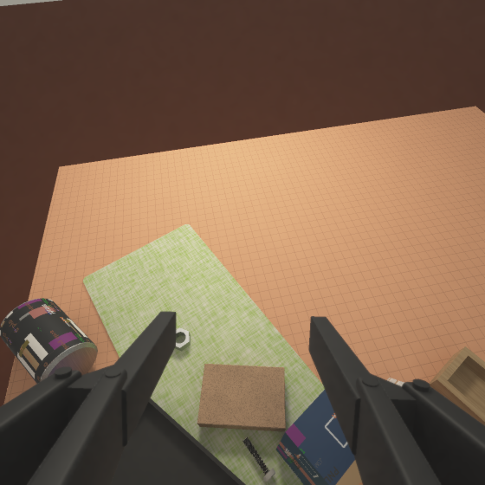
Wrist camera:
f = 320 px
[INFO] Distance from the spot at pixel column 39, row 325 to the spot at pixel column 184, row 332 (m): 0.18
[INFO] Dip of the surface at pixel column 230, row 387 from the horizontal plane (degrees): 0
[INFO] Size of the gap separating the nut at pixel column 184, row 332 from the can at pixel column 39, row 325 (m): 0.10
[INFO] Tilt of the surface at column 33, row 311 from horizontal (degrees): 22
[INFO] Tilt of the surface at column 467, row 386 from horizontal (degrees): 0
